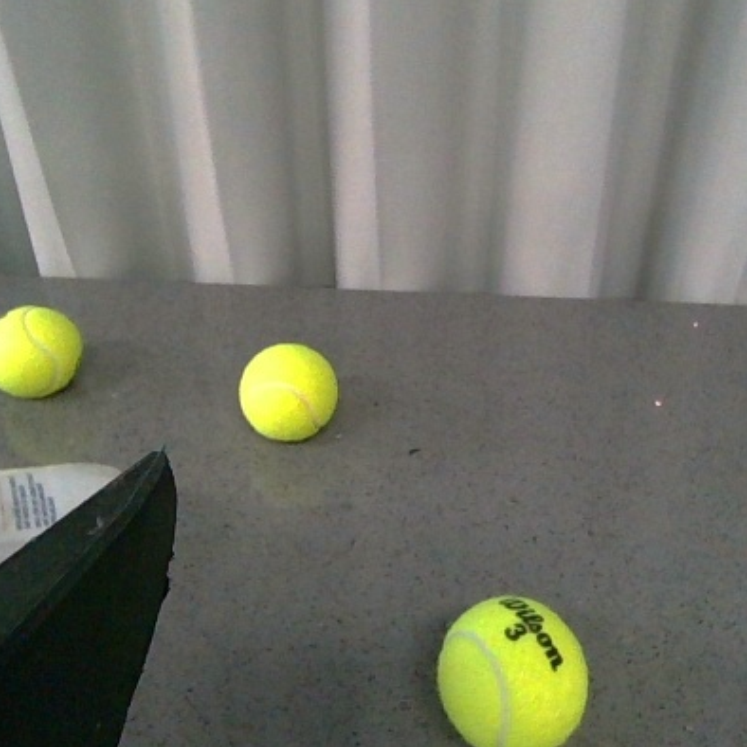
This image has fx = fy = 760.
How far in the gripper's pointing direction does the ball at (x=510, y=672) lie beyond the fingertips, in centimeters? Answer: 12.1 cm.
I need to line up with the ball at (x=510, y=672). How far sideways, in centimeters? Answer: 3.1 cm to the right.
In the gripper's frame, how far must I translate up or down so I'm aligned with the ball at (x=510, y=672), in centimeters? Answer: 22.1 cm down.
